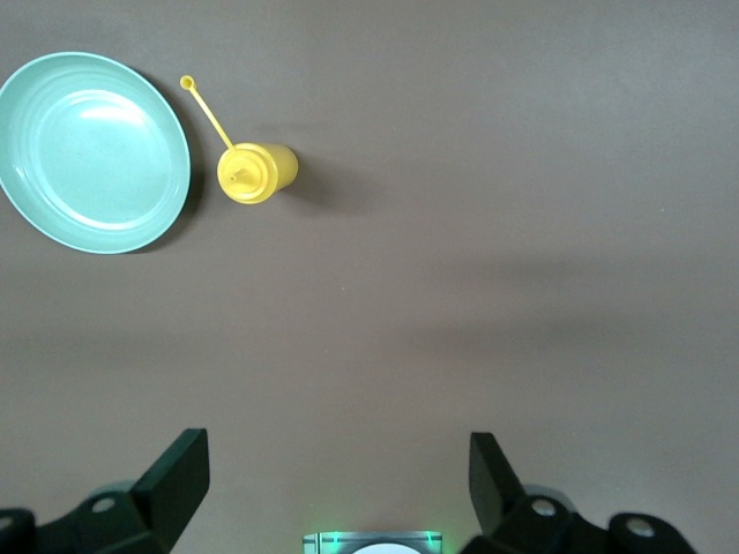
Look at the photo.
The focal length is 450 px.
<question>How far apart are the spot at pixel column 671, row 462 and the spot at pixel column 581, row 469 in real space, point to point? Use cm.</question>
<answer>12.4 cm</answer>
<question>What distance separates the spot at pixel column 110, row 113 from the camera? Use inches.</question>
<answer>18.1 in</answer>
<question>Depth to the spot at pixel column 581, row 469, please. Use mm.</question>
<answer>606 mm</answer>
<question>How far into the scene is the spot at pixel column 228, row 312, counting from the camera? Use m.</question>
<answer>0.529 m</answer>
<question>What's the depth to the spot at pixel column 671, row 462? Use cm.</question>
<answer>60.7 cm</answer>
